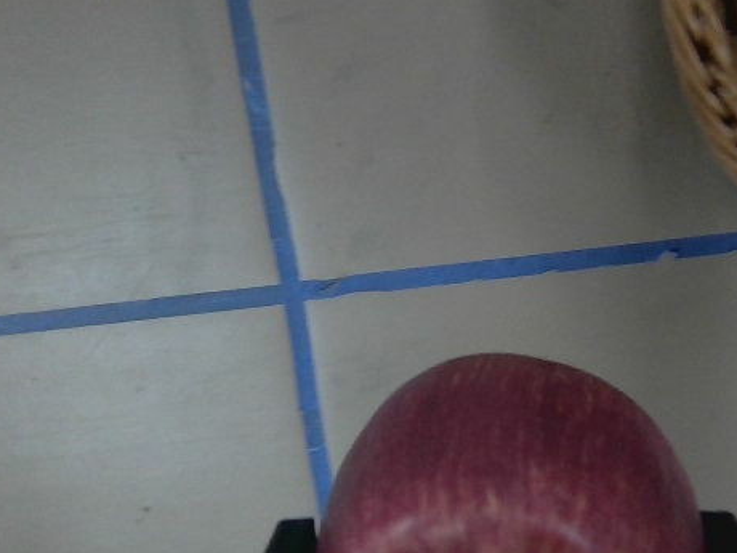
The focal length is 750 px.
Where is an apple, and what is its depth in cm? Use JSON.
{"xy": [513, 516], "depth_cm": 11.3}
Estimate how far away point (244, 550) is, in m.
0.396
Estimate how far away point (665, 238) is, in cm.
34.5
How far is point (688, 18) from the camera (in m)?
0.247
